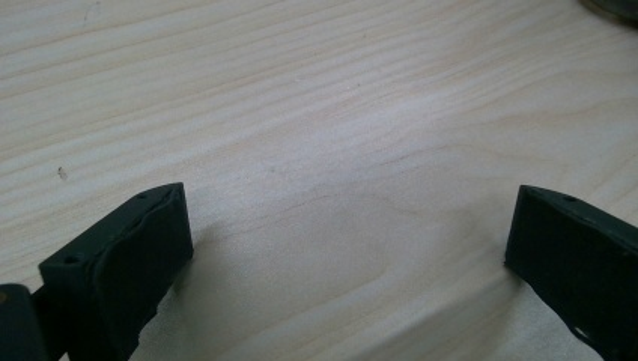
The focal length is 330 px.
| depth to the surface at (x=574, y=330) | 68 mm. |
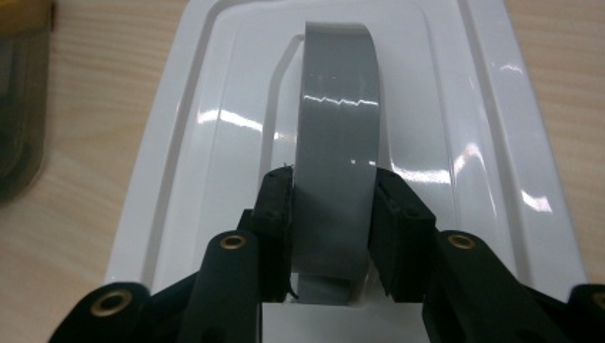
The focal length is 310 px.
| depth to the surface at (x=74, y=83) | 183 mm. |
